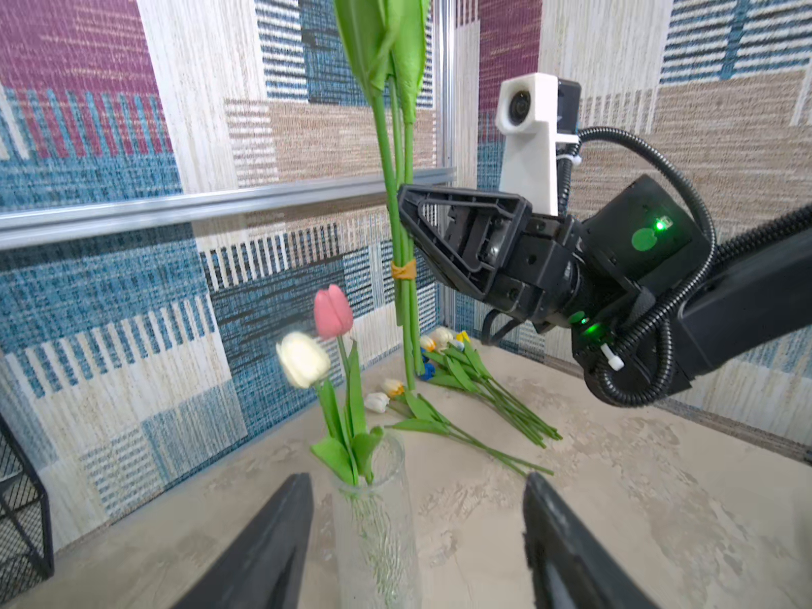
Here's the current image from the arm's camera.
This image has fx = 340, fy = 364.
Q1. From the gripper's perspective, how far above or below its aim is the vase?
A1. Shift 0.186m down to line up.

Q2. How far laterally do the gripper fingers have to travel to be aligned with the pink tulip at (333,311)?
A2. Something like 0.070m to the left.

Q3. From the tips of the fingers, how far is it to the white tulip at (306,362)?
A3. Around 0.197m, I'd say.

